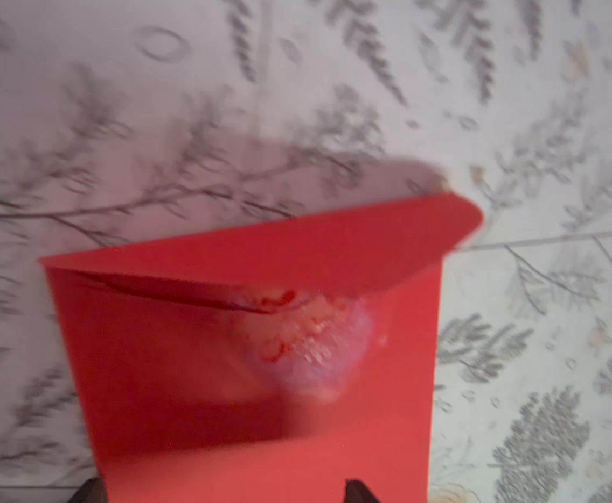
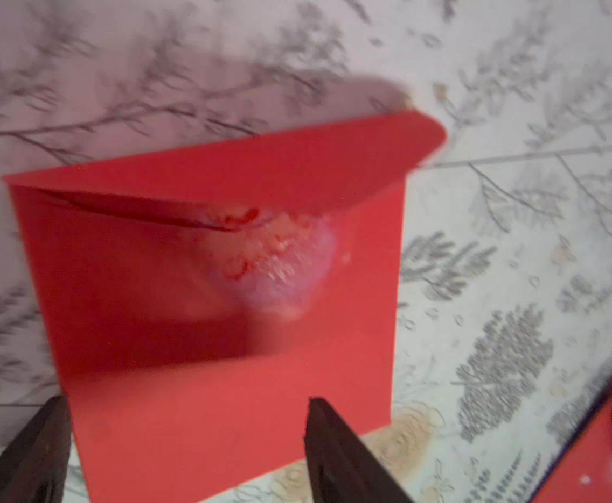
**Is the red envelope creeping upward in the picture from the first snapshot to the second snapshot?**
yes

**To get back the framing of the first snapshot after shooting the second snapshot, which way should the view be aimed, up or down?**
up

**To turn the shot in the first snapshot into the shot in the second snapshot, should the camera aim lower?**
yes

